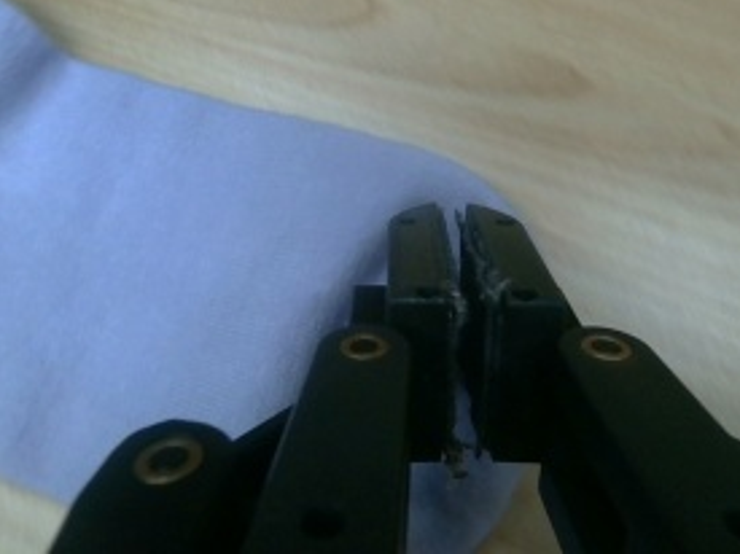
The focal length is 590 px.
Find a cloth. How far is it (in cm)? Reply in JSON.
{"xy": [106, 235], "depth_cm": 9.9}
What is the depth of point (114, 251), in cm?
9.8
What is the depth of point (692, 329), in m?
0.11
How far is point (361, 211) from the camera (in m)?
0.10
